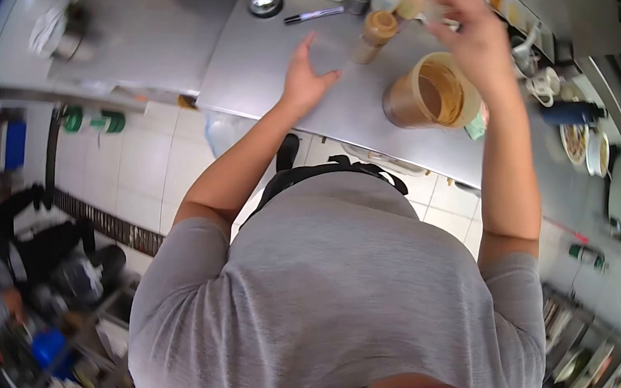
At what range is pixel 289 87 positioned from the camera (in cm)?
37.4

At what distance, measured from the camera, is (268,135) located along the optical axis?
36.2cm

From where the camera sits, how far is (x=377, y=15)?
314 millimetres

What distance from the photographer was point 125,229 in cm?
139.3

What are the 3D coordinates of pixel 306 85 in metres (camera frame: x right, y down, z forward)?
(-0.009, -0.165, 0.357)

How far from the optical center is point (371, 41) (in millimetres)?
357

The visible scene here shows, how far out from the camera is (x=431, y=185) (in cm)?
145.1

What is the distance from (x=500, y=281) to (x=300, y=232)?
23.4cm

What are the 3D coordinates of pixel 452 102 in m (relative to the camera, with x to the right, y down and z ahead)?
(0.277, -0.183, 0.413)

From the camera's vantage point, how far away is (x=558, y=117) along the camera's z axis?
0.486 metres

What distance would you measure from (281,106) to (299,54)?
95 millimetres

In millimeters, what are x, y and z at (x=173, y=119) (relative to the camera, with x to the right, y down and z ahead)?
(-818, -434, 1281)

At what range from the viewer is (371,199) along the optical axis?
330 millimetres

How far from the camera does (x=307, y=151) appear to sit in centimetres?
136.4
